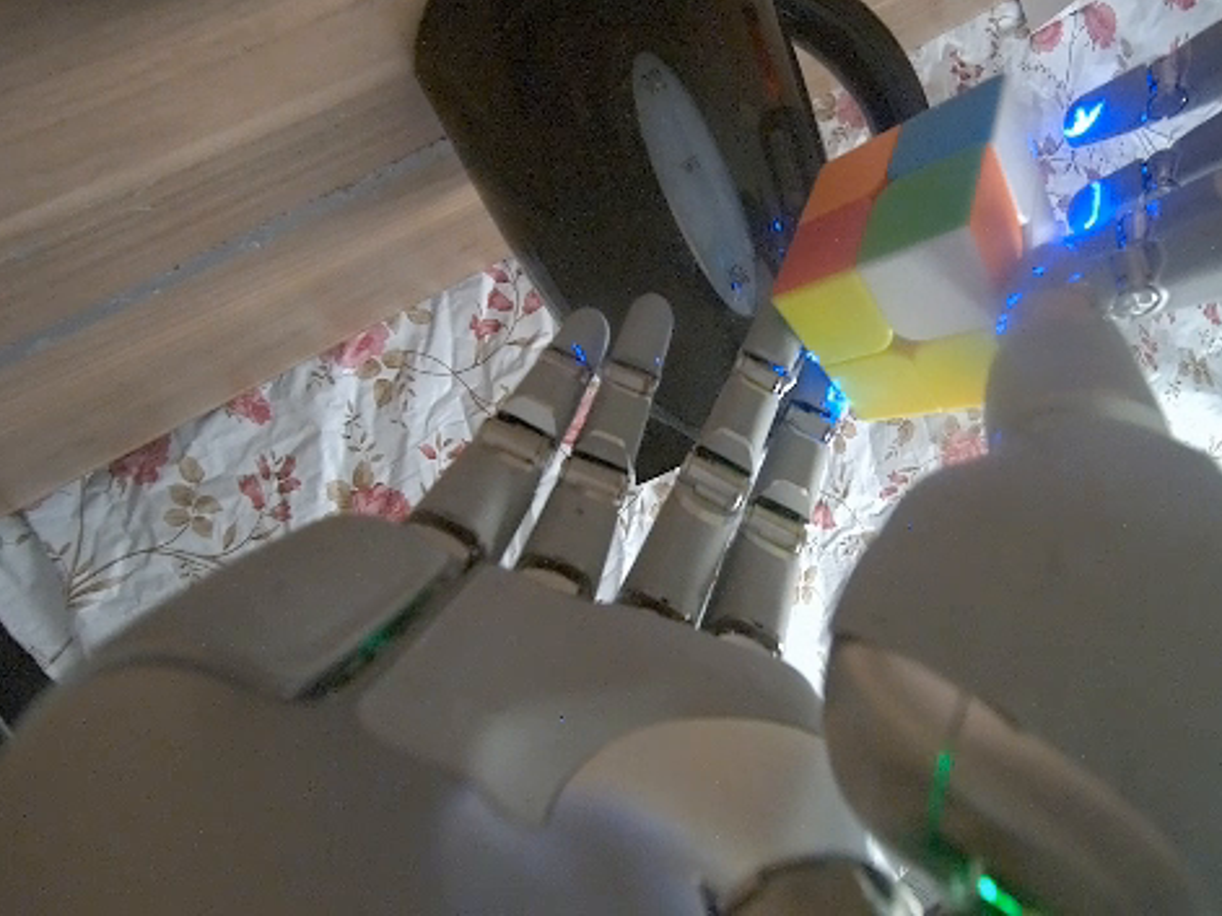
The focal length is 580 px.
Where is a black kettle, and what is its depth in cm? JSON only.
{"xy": [613, 86], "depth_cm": 20.6}
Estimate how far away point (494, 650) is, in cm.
6.6
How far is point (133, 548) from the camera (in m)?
0.514
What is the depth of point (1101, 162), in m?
0.709
